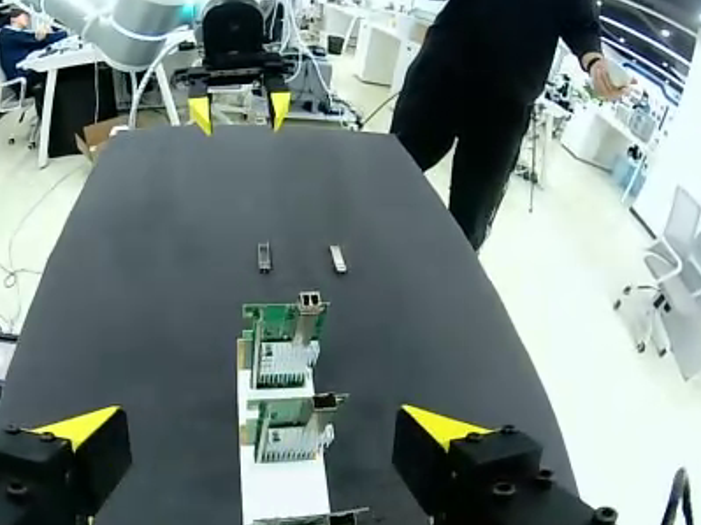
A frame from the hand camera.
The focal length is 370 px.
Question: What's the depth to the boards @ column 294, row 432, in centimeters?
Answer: 25.4

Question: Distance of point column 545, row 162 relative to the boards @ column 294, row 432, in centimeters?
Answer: 329.3

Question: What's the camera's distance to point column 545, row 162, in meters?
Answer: 2.845

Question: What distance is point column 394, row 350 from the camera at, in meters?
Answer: 0.435

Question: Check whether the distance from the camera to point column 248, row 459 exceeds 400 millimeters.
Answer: No.

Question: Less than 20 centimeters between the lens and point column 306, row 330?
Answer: No.

